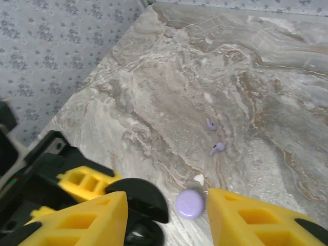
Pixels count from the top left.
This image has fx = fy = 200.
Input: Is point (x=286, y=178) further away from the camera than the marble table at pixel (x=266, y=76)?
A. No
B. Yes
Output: A.
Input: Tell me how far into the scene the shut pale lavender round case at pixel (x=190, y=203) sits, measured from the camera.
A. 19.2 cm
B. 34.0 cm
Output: B.
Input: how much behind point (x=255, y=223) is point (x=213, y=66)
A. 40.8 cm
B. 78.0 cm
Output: A.
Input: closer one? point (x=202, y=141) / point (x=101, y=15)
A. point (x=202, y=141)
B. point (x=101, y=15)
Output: A.
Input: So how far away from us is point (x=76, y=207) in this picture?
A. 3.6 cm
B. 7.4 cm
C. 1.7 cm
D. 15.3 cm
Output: B.
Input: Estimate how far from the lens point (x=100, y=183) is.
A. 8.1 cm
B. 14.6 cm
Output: B.
